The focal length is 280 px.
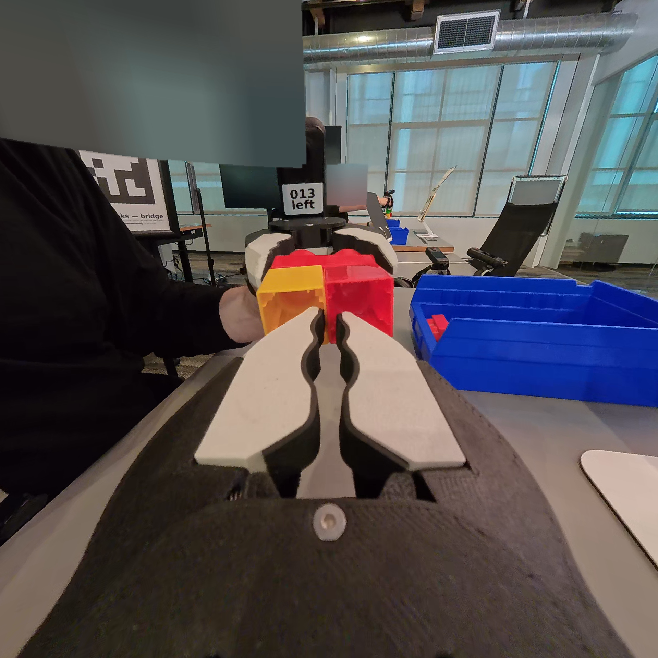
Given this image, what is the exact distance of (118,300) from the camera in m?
0.316

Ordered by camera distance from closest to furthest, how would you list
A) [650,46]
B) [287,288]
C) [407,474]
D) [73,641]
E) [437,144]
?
1. [73,641]
2. [407,474]
3. [287,288]
4. [650,46]
5. [437,144]

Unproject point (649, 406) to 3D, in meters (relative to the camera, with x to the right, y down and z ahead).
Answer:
(0.373, 0.091, 0.321)

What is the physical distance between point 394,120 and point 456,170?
1273mm

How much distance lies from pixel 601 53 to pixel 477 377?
5.617 meters

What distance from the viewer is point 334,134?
135.65 inches

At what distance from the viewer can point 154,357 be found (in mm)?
1728

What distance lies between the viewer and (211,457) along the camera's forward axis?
0.065 meters

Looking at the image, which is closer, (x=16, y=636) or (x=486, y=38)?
(x=16, y=636)

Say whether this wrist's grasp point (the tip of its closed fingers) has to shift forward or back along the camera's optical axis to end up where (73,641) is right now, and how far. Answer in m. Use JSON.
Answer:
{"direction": "back", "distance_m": 0.107}

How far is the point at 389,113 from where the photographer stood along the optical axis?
14.187 feet

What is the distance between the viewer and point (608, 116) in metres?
3.694

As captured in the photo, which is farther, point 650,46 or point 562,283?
point 650,46

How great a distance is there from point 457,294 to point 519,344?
0.198m

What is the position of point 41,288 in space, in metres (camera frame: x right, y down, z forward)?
(-0.232, -0.032, 0.223)

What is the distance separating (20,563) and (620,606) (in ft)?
1.217

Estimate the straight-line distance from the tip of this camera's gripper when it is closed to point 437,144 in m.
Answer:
5.459

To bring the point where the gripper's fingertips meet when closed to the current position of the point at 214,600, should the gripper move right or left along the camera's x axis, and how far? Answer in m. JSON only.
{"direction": "left", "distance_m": 0.018}

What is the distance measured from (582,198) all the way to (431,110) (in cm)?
266.6

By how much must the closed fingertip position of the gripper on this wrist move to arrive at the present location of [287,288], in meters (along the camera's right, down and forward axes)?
(-0.020, -0.011, -0.019)

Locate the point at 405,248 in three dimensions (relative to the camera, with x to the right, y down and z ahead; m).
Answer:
(0.529, -0.553, 1.908)

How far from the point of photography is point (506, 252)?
1.225m

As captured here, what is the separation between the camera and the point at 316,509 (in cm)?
5.2

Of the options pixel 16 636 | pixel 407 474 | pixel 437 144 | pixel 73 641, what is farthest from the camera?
pixel 437 144

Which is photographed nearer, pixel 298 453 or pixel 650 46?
pixel 298 453

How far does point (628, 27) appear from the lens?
3.060 meters

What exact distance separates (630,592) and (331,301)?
253 mm
